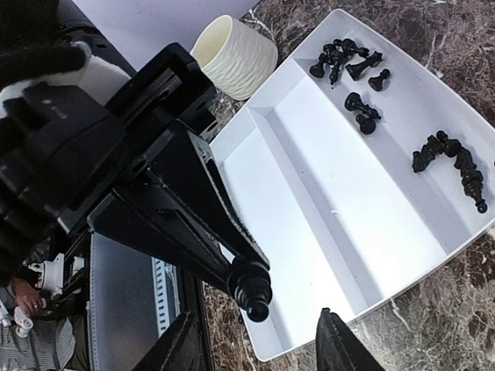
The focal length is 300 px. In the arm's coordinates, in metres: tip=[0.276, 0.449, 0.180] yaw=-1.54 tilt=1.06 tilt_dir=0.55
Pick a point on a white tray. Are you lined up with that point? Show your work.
White tray: at (335, 227)
Spot straight below the gripper: (397, 302)
Error right in the picture ≈ -0.052 m
Error up in the picture ≈ 0.073 m
Picture right, in the arm's axes = (cos(yaw), sin(yaw)) = (cos(-1.54), sin(-1.54)) = (0.031, -1.000)
Picture up, in the arm's axes = (-sin(yaw), cos(yaw)) = (1.000, 0.031)
Move = error right × picture right + error up × picture up = -0.052 × (0.031, -1.000) + 0.073 × (1.000, 0.031) = (0.071, 0.054) m
Goal = tip + move = (0.276, 0.449) + (0.071, 0.054) = (0.347, 0.503) m
Length of the move = √(0.071² + 0.054²) = 0.089 m
Lined up (within 0.02 m)? 0.089 ≥ 0.02, so no
